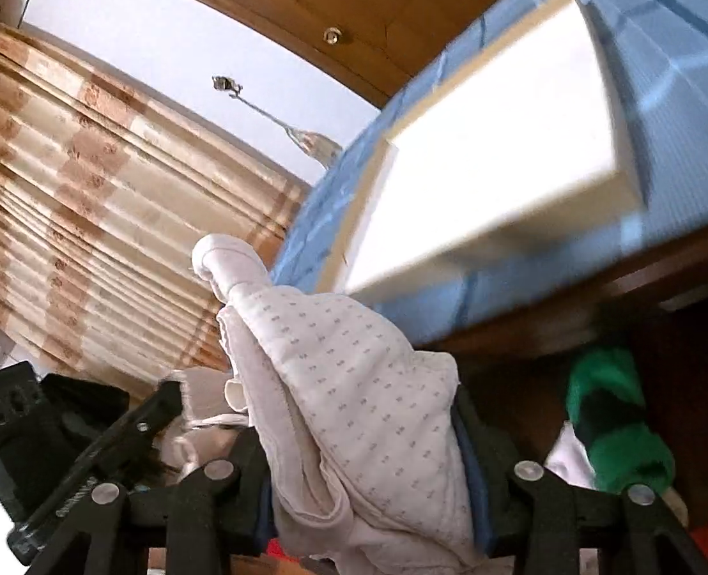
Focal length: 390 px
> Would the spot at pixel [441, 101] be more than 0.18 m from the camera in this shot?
yes
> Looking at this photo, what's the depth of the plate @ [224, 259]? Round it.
I don't see a plate.
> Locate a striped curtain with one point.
[78, 211]
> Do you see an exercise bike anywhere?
no
